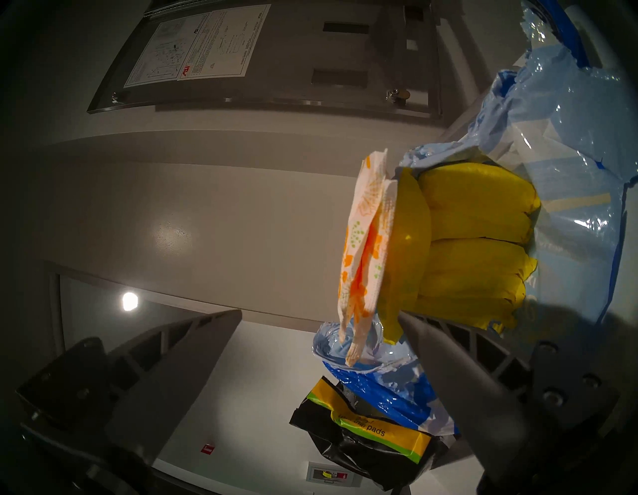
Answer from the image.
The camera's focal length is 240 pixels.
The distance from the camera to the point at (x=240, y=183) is 74.3 centimetres.
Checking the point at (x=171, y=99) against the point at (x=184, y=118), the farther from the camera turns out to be the point at (x=184, y=118).
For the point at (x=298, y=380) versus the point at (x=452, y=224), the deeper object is the point at (x=298, y=380).
